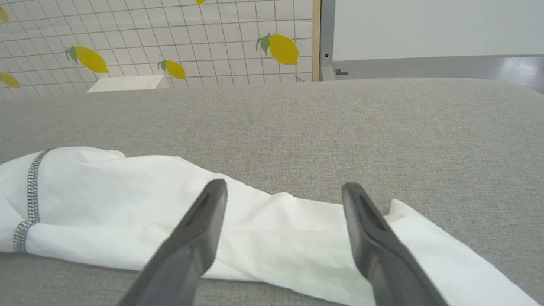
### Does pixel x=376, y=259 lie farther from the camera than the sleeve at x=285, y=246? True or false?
False

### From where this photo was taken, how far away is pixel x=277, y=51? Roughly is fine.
Pixel x=277, y=51 sits about 827 mm away.

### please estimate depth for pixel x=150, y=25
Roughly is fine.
About 806 mm from the camera.

